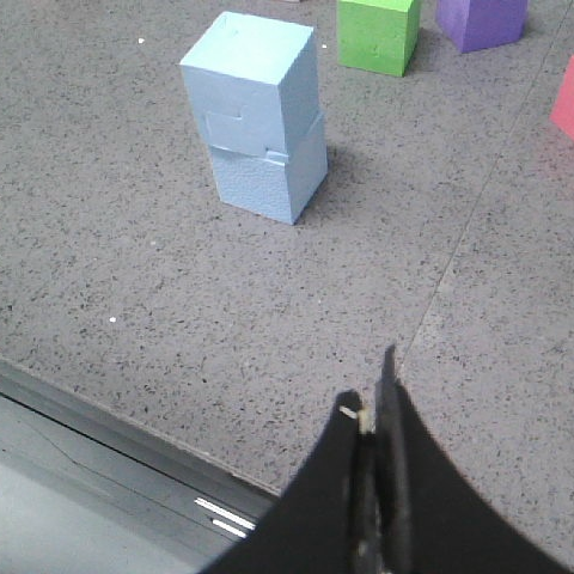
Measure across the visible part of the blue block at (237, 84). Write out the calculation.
Real span ≈ 8.0 cm
Edge pixels: (185, 87), (317, 80)
Span in pixels = √((317 - 185)² + (87 - 80)²) = 132 px
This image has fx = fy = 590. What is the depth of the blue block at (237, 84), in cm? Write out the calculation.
Distance from the camera = focal length · real span / span in pixels = 590 · 8.0 / 132 = 35.8 cm
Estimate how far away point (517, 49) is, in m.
0.553
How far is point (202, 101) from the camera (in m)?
0.355
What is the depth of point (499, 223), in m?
0.427
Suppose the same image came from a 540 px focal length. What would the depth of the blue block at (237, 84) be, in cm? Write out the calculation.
Distance from the camera = focal length · real span / span in pixels = 540 · 8.0 / 132 = 32.7 cm
